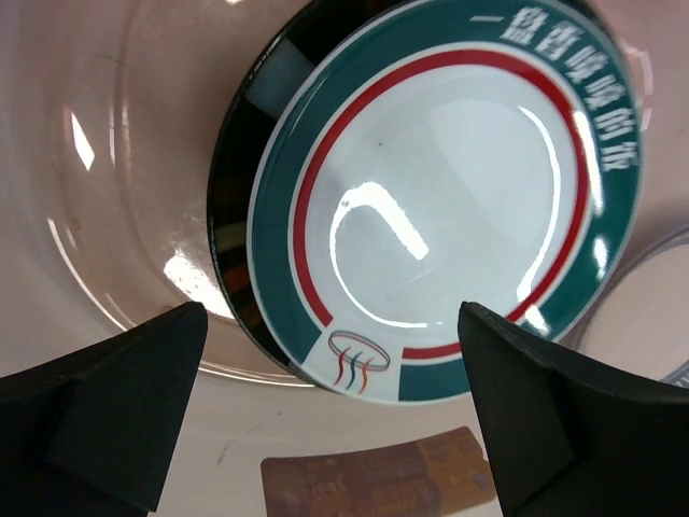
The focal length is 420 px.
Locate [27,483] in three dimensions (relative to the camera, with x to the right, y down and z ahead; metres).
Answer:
(-0.053, 0.036, 0.069)

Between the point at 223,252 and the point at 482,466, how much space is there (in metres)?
0.21

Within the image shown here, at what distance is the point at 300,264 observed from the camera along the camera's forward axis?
18.7cm

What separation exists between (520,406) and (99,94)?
209 mm

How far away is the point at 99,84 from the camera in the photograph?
18.7 centimetres

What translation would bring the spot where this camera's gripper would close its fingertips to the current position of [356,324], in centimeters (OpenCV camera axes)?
(1.1, 1.4, 6.2)

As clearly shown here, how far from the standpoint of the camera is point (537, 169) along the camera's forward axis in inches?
7.97

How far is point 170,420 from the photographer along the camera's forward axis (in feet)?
0.40

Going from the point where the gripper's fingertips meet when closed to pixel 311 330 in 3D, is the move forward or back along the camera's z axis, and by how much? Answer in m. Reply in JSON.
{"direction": "forward", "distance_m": 0.047}

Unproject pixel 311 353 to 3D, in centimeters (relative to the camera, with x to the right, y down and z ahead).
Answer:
(-1.7, 4.2, 19.7)

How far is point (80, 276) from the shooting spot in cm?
22.0

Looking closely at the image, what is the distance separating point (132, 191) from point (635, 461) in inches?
8.69

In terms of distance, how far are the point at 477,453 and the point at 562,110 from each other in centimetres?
21.0

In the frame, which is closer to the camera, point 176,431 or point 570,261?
point 176,431

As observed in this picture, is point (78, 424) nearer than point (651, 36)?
Yes

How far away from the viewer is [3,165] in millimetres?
191

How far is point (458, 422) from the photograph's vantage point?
1.124ft

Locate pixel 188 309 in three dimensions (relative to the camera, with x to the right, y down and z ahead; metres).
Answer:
(-0.051, 0.015, 0.136)

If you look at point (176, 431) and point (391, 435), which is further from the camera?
point (391, 435)

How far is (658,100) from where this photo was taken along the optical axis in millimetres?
263

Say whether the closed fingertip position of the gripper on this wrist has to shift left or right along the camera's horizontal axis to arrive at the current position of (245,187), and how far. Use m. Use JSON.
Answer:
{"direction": "left", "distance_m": 0.036}

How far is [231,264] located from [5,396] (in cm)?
12.0

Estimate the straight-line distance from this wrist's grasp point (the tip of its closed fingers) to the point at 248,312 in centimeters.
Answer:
6.2

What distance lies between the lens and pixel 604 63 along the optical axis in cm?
17.0

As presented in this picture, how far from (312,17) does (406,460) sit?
0.25 meters

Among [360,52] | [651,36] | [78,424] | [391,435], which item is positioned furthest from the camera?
[391,435]

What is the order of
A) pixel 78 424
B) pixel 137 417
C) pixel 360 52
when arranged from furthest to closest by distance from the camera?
pixel 360 52
pixel 137 417
pixel 78 424
